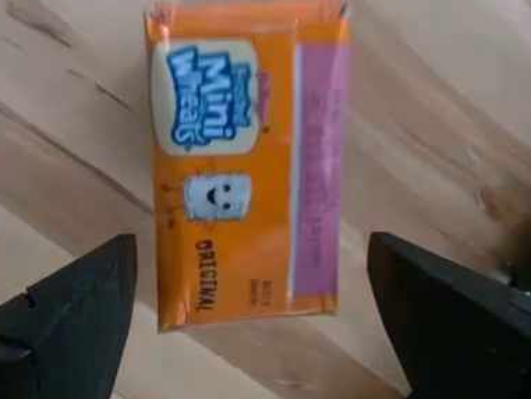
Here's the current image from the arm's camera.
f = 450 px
In a straight line, how far is the orange cereal box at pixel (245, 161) from the fingertips?
A. 3 cm
B. 11 cm
C. 5 cm
D. 23 cm
A
